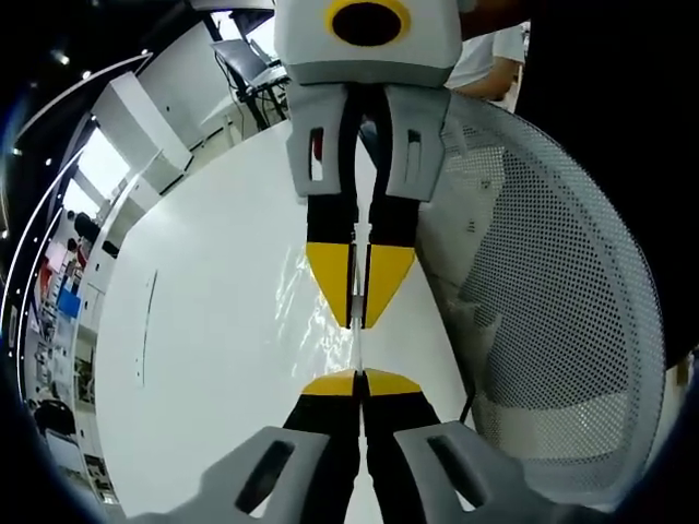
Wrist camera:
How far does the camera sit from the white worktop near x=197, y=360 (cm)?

Around 27.8 cm

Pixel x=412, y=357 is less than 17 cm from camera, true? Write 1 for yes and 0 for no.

0

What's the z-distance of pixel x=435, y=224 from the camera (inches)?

Around 10.5 in

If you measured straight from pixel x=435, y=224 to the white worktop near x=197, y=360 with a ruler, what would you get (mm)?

Around 402 mm

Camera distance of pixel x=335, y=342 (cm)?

Around 24.6 cm

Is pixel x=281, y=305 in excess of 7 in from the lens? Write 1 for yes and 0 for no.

1

